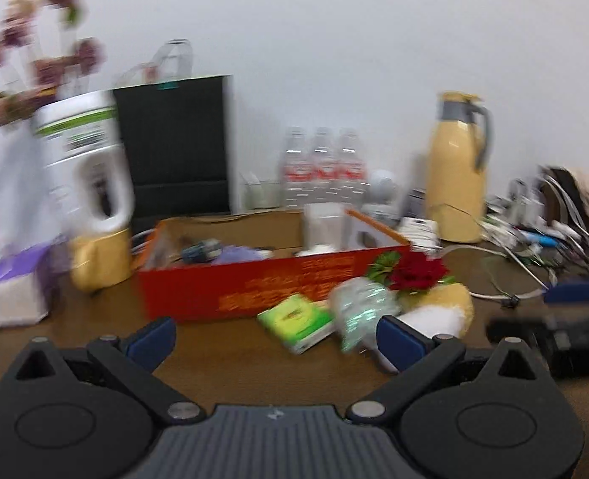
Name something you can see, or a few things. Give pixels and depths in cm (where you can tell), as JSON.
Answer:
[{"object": "yellow mug", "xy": [99, 260], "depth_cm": 39.1}, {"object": "purple cloth", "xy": [236, 254]}]

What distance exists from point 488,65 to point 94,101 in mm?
1000

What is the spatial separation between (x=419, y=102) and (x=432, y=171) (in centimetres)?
23.3

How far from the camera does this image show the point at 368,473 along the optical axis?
4.1 centimetres

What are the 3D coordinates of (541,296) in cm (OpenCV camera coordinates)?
(37.1, 8.4, 35.8)

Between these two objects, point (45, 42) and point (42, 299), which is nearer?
point (42, 299)

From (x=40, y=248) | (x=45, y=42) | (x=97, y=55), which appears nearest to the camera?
(x=40, y=248)

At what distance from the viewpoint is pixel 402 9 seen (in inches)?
24.61

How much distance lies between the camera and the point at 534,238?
55.1 centimetres

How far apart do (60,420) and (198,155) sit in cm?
55.7

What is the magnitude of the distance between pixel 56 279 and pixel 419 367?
517mm

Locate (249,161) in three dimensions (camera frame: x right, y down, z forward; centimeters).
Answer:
(-9.9, -17.4, 68.1)

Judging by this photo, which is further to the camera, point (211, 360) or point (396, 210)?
point (396, 210)

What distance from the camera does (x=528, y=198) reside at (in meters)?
0.65

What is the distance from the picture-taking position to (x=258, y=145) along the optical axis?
675 mm

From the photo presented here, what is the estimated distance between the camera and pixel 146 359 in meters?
0.10

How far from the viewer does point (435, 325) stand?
24.7 centimetres

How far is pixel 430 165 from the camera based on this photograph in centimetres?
61.7
